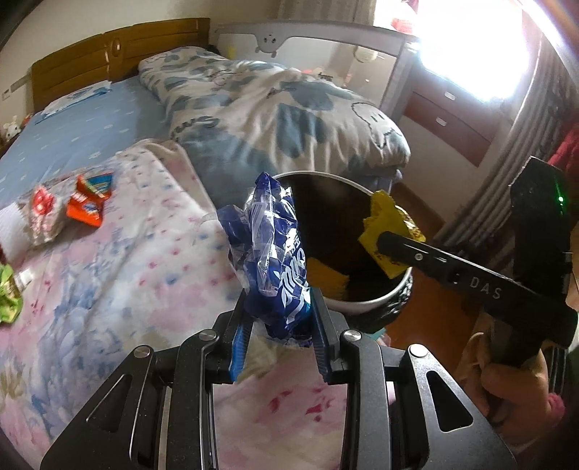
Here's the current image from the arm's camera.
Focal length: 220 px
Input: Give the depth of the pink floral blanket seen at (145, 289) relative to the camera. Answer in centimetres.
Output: Its depth is about 17.3 cm.
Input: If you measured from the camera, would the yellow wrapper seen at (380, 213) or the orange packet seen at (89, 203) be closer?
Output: The yellow wrapper is closest.
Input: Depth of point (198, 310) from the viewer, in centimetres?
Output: 17.0 cm, roughly.
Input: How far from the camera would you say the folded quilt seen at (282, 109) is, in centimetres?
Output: Depth: 40.9 cm.
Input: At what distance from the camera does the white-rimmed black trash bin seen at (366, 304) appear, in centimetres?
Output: About 17.6 cm.
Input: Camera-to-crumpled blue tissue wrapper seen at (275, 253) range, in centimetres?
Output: I'd say 10.6 cm.
